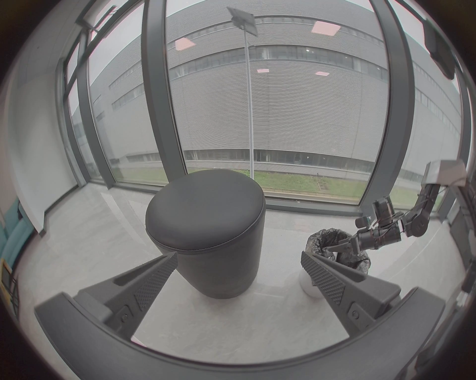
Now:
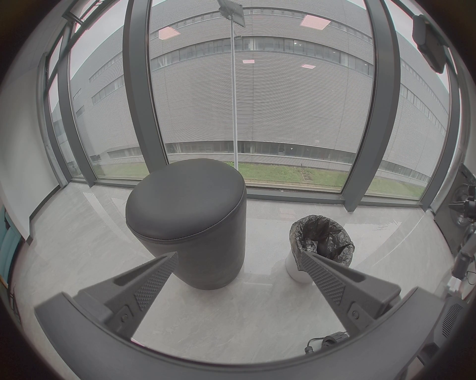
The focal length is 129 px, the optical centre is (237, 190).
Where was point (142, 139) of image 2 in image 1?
[161, 146]
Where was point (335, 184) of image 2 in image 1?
[353, 195]
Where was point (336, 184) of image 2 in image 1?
[354, 194]
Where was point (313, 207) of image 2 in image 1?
[330, 220]
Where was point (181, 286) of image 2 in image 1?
[193, 293]
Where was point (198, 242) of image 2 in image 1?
[218, 254]
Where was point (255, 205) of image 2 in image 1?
[270, 215]
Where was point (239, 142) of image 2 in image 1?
[255, 150]
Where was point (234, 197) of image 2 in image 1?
[254, 210]
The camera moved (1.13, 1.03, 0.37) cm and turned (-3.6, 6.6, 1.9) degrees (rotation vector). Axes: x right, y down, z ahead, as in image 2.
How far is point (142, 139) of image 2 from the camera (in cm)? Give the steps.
In image 1: (161, 146)
Lens distortion: too large to triangulate
Depth ≈ 67.2 cm
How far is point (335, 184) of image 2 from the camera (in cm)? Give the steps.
In image 1: (353, 195)
Lens distortion: too large to triangulate
Depth ≈ 82.8 cm
